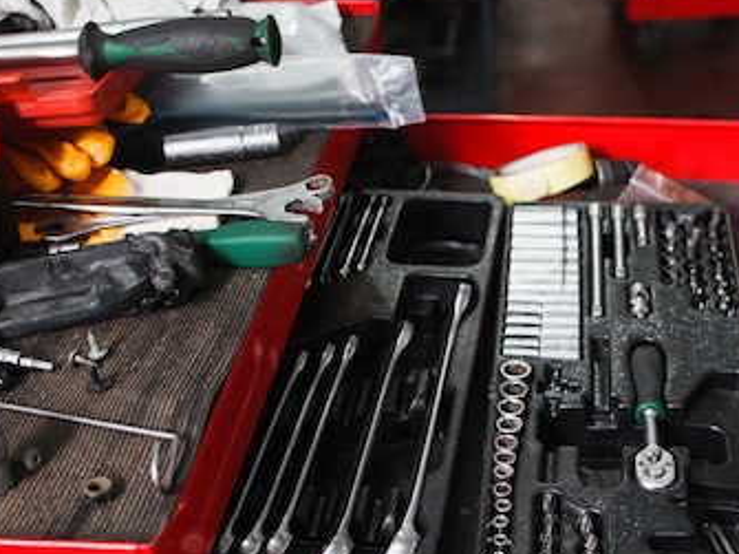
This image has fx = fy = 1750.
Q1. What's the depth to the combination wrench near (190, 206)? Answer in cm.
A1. around 124.2 cm

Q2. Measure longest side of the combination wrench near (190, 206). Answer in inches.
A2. around 9.1 in

